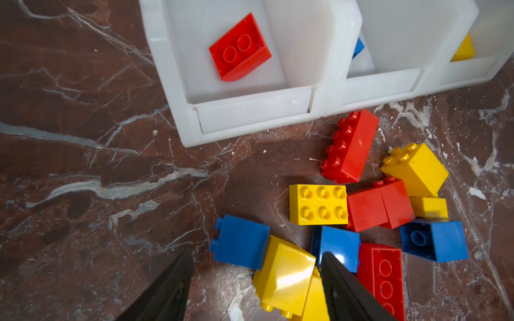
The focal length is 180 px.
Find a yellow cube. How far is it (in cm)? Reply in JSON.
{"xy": [282, 280], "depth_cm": 13.1}
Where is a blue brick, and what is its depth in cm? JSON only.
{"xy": [238, 248], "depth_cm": 14.2}
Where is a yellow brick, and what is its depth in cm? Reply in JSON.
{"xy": [413, 164], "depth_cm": 17.3}
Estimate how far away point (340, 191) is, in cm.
16.3
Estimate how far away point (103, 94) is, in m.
0.152
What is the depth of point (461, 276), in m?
0.202
